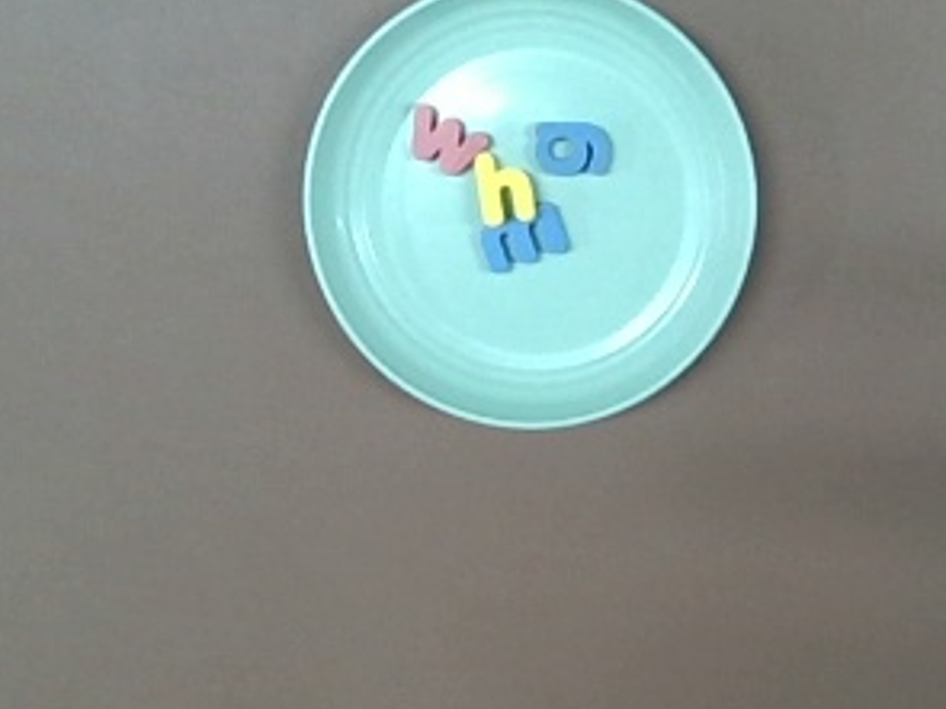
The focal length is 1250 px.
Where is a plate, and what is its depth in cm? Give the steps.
Pixel: (533, 174)
Opposite edges: (306, 202), (755, 202)
Apparent span = 755 - 306 = 449 px
Actual span ≈ 19.8 cm
Depth = focal length · actual span / apparent span = 1250 · 19.8 / 449 = 55.1 cm
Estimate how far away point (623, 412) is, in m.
0.592
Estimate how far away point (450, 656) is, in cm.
61.9
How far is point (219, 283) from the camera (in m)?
0.579
